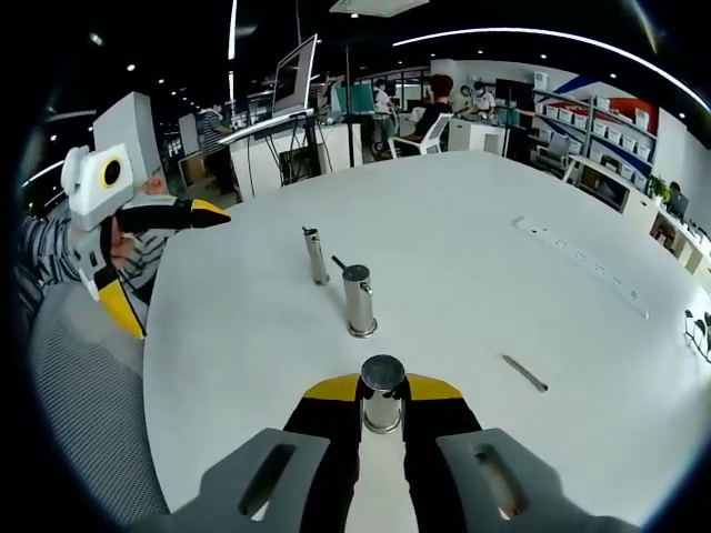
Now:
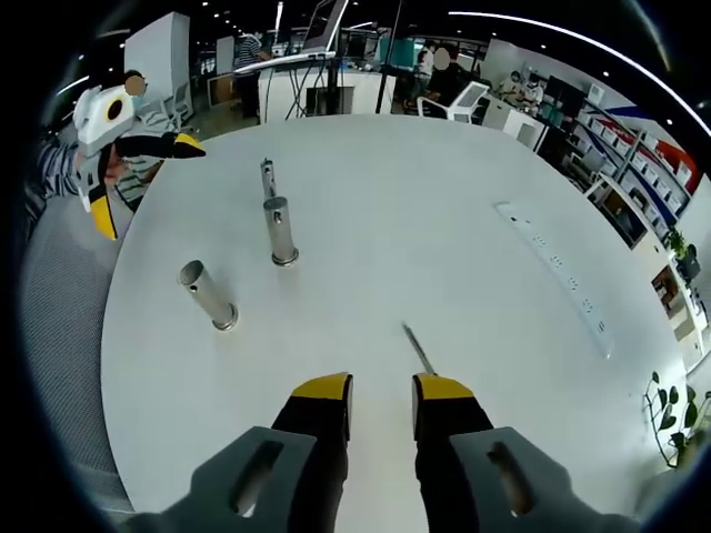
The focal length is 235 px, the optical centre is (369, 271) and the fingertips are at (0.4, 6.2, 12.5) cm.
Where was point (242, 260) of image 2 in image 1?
[309, 337]
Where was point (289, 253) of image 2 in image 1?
[369, 324]
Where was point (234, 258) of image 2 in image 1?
[298, 336]
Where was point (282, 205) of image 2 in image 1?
[366, 275]
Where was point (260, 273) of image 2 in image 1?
[341, 350]
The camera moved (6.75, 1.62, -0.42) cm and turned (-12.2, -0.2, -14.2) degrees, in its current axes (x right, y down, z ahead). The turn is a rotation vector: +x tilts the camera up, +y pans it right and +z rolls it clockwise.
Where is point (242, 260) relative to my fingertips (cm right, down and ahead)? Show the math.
Match in image 1: (309, 337)
Lens distortion: too large to triangulate
Depth by eye ≈ 20.8 cm
Right of the camera ≈ -12.6 cm
Down from the camera ≈ -1.1 cm
From the fingertips = (right, down, depth) − fingertips = (-12.6, -1.1, 20.8) − (0.4, 6.2, 12.5) = (-13.0, -7.3, 8.3) cm
Is that point where the fingertips would close? no
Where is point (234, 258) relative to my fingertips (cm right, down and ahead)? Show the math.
Match in image 1: (298, 336)
Lens distortion: too large to triangulate
Depth by eye ≈ 20.8 cm
Right of the camera ≈ -13.6 cm
Down from the camera ≈ -1.4 cm
From the fingertips = (right, down, depth) − fingertips = (-13.6, -1.4, 20.8) − (0.4, 6.2, 12.5) = (-14.0, -7.6, 8.3) cm
Is that point where the fingertips would close? no
